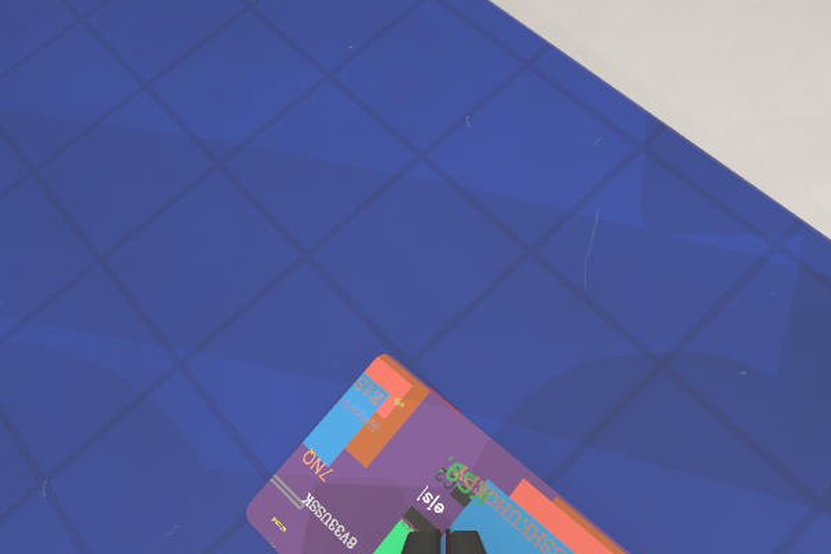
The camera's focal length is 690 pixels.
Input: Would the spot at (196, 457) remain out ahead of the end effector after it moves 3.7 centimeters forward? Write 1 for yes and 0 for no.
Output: 0
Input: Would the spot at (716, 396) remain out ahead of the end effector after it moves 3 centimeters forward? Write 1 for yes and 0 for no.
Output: 0
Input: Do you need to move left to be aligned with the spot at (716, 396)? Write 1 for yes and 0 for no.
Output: 0
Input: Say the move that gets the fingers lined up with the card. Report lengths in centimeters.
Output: 0.5 centimeters left / 1.1 centimeters up
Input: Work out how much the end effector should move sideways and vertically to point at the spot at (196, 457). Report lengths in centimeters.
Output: 6.5 centimeters left / 1.4 centimeters up
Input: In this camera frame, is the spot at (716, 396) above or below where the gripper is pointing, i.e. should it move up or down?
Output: Up
